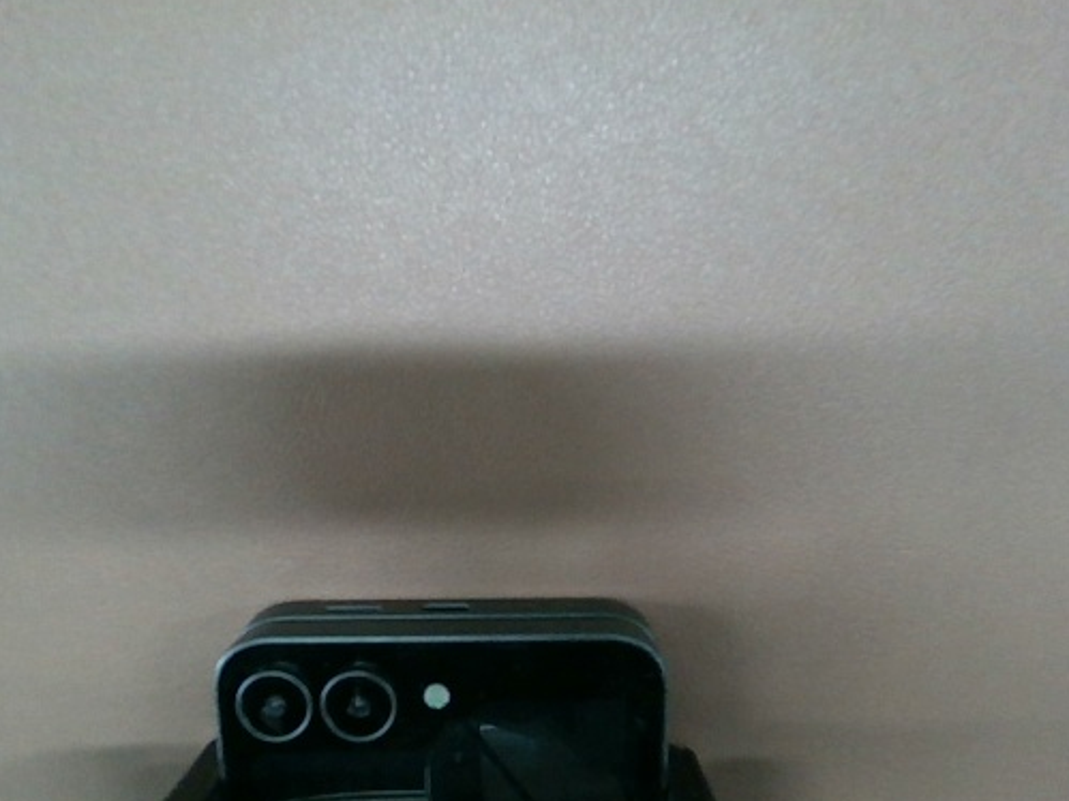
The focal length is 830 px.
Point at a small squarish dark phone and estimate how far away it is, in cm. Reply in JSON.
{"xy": [442, 765], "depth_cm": 13.1}
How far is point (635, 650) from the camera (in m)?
0.128
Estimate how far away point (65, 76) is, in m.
0.125
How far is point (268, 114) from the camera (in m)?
0.126
